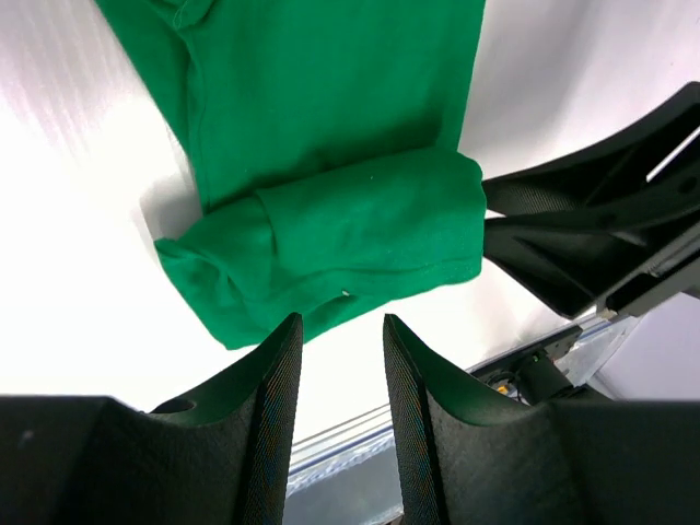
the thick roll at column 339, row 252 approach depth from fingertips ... 0.067m
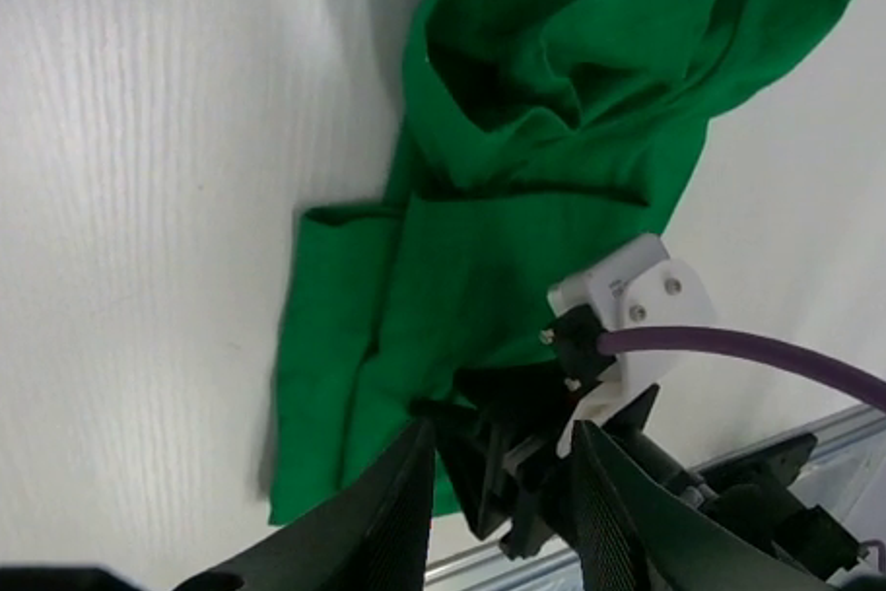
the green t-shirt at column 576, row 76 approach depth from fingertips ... 0.198m
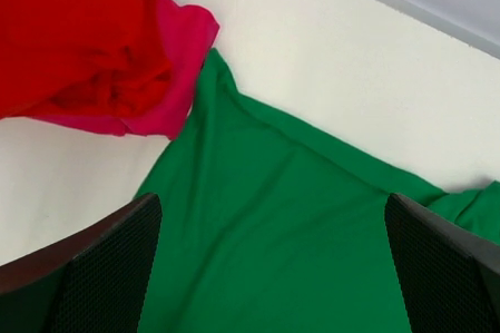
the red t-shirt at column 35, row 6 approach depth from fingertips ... 0.265m
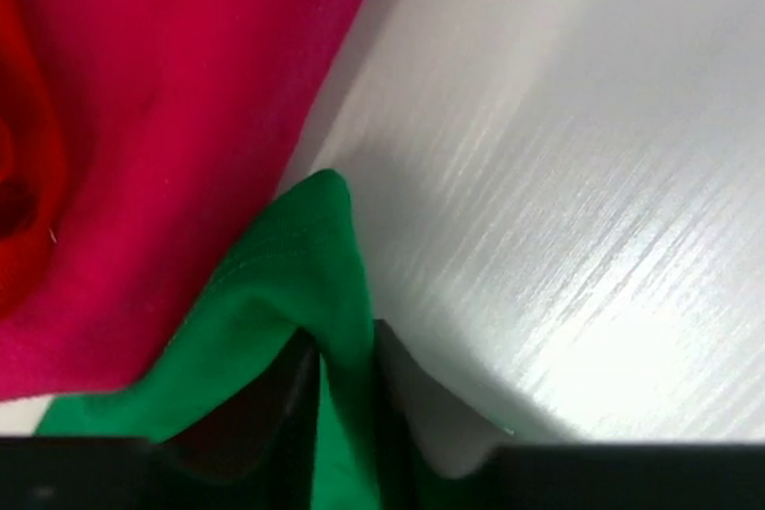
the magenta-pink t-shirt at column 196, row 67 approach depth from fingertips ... 0.019m
